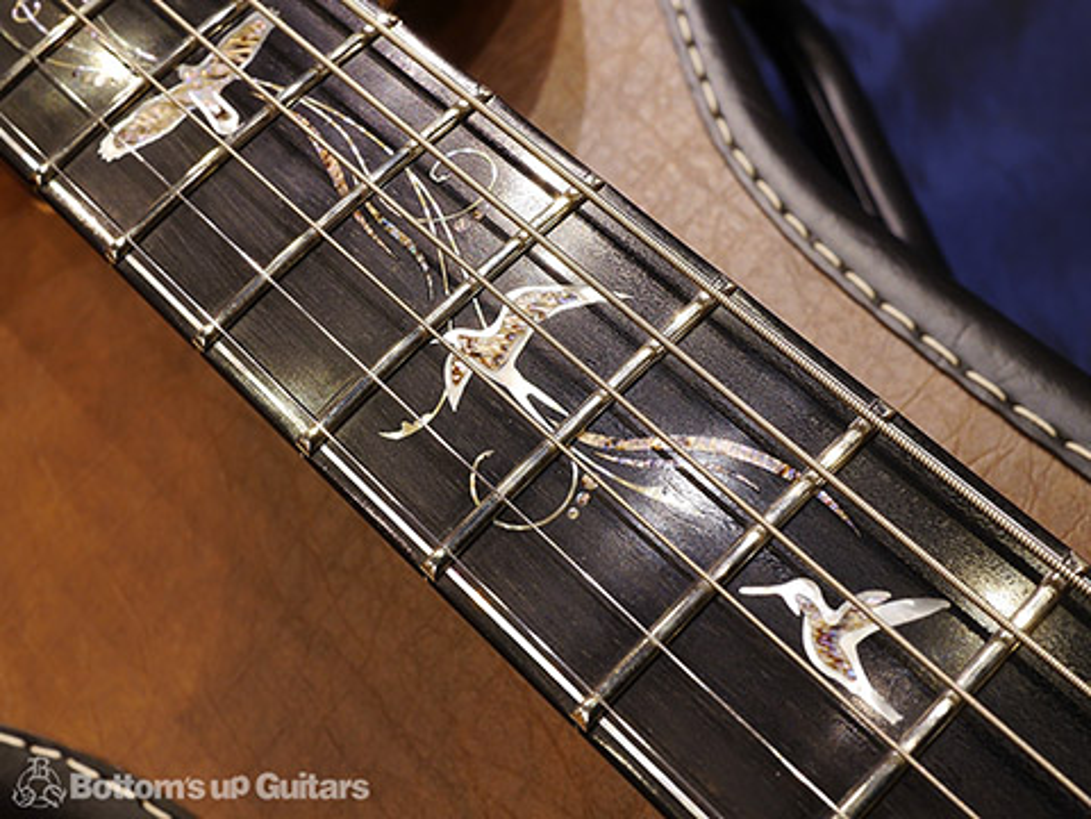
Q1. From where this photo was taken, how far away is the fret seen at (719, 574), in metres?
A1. Close to 0.201 m.

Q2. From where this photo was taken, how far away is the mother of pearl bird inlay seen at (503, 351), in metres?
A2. Close to 0.218 m.

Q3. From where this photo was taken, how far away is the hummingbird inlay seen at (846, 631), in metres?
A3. Close to 0.197 m.

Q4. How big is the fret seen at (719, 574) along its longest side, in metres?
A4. I'd put the fret seen at (719, 574) at 0.047 m.

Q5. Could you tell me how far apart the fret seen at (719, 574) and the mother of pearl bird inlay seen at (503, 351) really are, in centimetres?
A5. About 3.9 cm.

